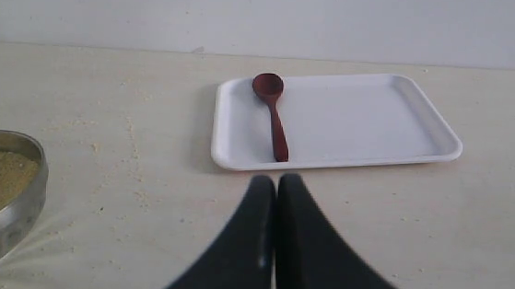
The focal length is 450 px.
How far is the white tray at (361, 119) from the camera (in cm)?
51.9
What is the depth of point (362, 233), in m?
0.386
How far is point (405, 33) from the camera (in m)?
0.661
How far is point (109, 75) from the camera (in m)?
0.647
